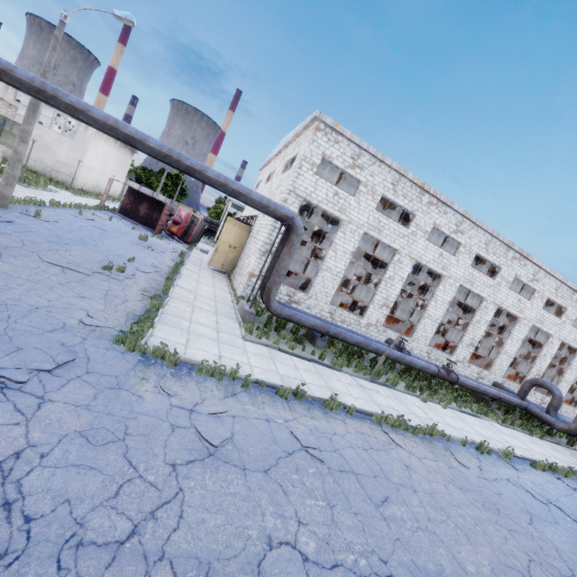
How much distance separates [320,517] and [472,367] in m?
24.1

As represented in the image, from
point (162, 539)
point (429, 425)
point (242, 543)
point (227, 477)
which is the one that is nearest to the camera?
point (162, 539)

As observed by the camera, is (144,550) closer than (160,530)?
Yes

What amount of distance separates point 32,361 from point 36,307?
2341 millimetres

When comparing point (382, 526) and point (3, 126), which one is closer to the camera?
point (382, 526)

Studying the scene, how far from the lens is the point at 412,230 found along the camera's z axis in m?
19.2

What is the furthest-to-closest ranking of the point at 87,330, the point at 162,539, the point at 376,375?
the point at 376,375 → the point at 87,330 → the point at 162,539

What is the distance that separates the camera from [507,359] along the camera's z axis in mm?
24391

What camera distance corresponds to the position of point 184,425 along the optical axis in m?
5.23

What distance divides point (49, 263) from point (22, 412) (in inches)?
288

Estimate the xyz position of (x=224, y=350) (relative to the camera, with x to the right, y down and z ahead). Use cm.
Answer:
(-202, 196, 916)

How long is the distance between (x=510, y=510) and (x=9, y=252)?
632 inches

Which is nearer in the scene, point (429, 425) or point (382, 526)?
point (382, 526)

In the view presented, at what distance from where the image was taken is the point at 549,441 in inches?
685

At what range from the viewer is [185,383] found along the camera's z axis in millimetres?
6469

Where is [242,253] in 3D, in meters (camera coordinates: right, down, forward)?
(-3.50, -2.67, 22.16)

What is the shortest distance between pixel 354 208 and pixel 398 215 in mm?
11580

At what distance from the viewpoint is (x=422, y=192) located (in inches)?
737

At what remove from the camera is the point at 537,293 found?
23547 mm

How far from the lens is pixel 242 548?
3627 mm

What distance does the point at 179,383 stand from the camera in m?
6.25

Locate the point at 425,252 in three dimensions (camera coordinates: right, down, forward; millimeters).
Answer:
(9464, -2451, 19859)

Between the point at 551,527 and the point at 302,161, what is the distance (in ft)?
56.4
